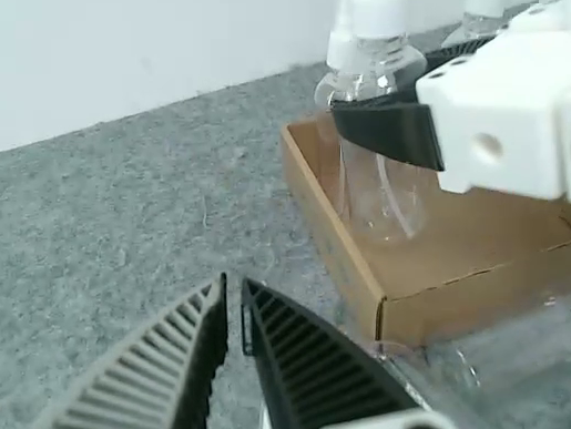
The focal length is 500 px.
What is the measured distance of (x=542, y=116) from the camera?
12.0cm

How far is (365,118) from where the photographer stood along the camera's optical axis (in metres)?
0.185

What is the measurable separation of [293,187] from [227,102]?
132 mm

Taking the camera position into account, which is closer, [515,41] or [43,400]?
[515,41]

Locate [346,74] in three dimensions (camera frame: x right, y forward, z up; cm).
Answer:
(3.1, 24.9, 7.0)

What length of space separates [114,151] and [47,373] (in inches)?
7.23

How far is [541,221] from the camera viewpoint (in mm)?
300

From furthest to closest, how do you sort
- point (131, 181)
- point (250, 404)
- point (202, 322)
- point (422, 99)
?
point (131, 181) > point (250, 404) > point (422, 99) > point (202, 322)

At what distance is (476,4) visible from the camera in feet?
0.928

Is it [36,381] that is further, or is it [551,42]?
[36,381]

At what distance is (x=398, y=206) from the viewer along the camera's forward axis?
29.3 cm

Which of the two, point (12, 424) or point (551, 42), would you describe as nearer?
point (551, 42)

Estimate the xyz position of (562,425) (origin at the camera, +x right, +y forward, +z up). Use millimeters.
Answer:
(114, 208, -86)

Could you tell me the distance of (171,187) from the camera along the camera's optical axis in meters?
0.342

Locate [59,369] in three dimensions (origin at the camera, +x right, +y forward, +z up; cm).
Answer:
(-11.4, 25.3, -7.8)

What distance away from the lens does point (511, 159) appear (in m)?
0.134

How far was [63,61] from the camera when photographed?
414 mm

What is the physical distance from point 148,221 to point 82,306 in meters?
0.067

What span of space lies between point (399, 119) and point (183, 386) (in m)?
0.114

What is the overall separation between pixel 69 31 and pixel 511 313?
37.9cm

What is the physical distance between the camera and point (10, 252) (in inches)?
12.48

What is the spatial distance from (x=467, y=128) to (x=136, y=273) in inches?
8.31

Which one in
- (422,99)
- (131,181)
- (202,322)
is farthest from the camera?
(131,181)
